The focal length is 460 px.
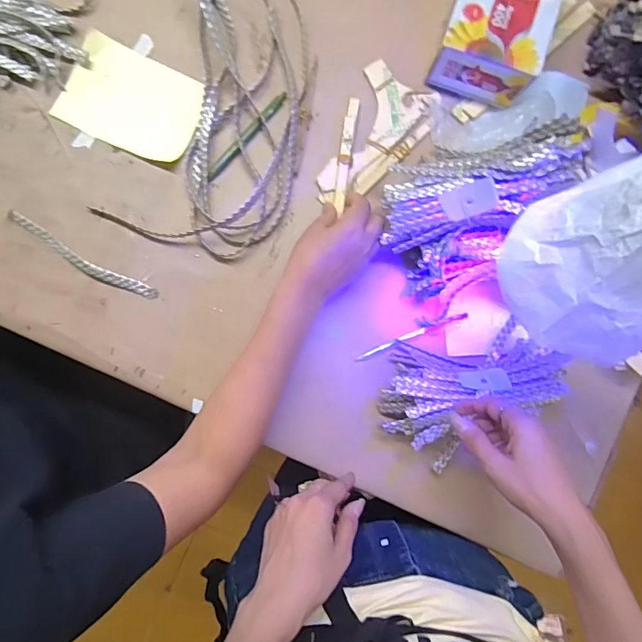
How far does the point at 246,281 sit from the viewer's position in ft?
1.757

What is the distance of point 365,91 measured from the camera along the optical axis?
549 millimetres

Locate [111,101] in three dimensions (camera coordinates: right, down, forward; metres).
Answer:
(-0.245, -0.255, 0.527)

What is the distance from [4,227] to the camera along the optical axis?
19.98 inches

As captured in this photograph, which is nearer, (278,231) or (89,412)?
(278,231)

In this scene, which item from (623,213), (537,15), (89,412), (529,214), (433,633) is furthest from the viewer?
(89,412)

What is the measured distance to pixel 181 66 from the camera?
0.531m

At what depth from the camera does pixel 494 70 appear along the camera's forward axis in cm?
50.7

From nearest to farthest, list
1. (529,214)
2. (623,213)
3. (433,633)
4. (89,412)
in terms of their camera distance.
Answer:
(623,213) → (529,214) → (433,633) → (89,412)

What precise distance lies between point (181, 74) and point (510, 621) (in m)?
0.650

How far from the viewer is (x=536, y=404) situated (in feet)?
1.672

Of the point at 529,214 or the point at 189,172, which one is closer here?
the point at 529,214

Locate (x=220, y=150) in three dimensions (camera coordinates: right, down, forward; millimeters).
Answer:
(-120, -201, 539)

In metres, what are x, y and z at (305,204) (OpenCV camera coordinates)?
(-0.020, -0.138, 0.544)

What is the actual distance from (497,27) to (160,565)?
1391 mm

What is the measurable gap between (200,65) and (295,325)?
0.319 m

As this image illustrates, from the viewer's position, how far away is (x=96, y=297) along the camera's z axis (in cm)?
51.7

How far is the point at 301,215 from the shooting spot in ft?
1.778

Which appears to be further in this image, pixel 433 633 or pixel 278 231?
pixel 278 231

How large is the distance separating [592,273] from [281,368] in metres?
0.293

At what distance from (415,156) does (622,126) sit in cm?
22.8

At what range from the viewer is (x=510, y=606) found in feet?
1.392

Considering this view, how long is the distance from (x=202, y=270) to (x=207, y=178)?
10.4 centimetres
